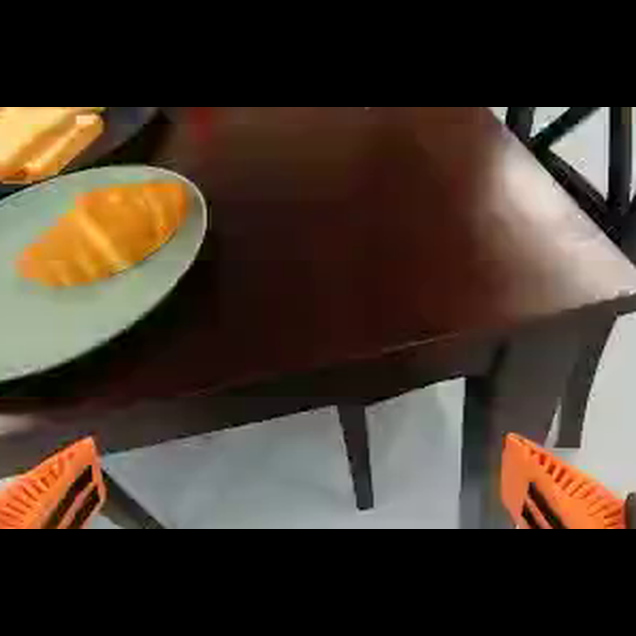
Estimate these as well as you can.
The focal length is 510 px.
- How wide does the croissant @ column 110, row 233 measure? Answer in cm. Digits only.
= 5.9
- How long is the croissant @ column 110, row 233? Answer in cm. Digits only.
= 13.5
